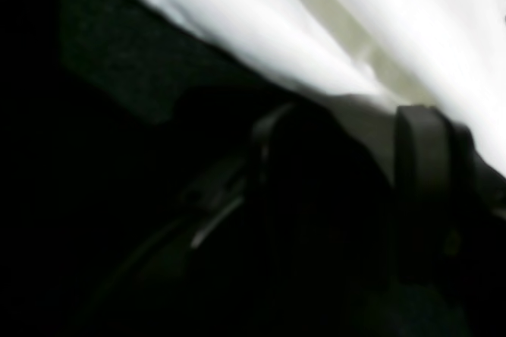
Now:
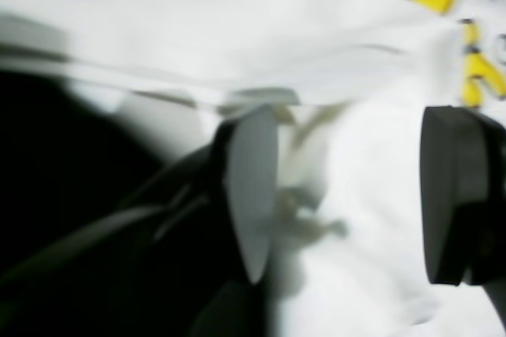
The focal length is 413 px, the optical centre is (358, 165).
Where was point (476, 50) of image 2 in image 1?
out of view
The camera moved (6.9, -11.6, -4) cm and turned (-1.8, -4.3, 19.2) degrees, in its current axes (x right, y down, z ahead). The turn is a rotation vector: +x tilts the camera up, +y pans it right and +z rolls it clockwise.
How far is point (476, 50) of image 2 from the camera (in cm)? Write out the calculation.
In image 1: out of view, so can't triangulate
Depth ≈ 24.6 cm
